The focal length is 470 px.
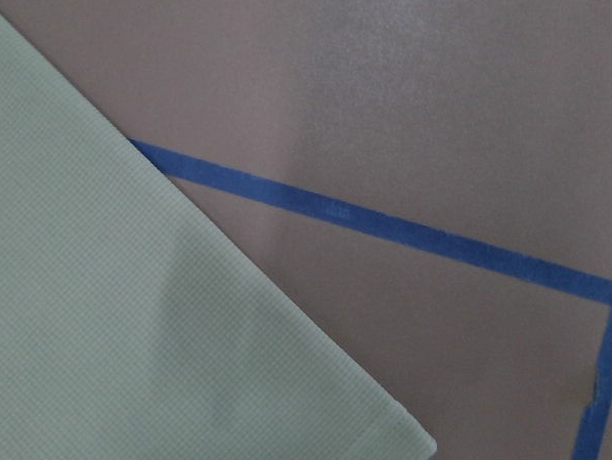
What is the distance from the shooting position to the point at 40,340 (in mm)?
187

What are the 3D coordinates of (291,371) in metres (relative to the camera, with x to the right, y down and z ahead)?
(-0.006, 0.056, 0.187)

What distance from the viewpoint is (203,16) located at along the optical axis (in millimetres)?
199

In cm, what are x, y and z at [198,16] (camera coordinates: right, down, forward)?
(-4.5, -8.9, 19.9)

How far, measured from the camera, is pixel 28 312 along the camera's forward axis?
18.8 centimetres

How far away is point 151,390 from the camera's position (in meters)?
0.19

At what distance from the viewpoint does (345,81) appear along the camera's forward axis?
0.20 m

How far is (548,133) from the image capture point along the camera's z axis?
0.641 ft

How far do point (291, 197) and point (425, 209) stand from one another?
0.06 m

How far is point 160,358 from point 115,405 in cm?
2.5

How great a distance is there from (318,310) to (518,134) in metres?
0.11

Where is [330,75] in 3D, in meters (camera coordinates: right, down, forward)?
(0.010, -0.064, 0.197)

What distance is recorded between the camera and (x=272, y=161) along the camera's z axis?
194 millimetres

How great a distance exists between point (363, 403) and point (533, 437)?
6.8cm

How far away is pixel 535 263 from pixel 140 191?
16.2 centimetres

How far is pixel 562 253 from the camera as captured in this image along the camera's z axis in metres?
0.19

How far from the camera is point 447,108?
0.643 ft

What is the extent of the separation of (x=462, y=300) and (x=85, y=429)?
0.16m
